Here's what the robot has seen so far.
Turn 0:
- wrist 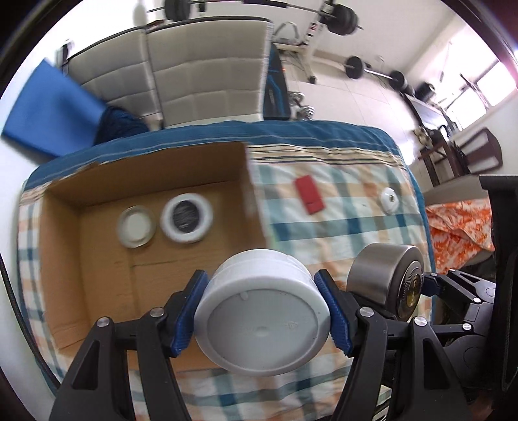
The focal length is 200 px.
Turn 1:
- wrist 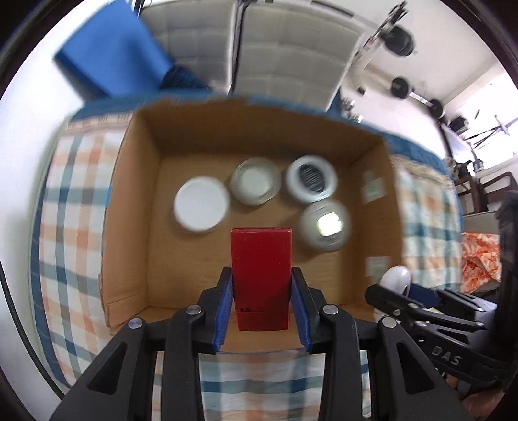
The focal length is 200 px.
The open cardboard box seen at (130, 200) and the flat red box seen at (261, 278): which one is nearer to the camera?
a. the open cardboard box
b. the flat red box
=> b
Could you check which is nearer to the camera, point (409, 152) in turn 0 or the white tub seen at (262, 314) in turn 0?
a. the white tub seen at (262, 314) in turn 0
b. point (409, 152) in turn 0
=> a
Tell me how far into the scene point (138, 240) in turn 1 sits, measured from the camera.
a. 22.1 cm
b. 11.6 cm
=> a
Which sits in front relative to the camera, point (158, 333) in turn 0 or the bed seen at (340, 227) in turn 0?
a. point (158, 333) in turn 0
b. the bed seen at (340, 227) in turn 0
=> a
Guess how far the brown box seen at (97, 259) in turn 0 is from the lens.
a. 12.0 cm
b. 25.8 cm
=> b
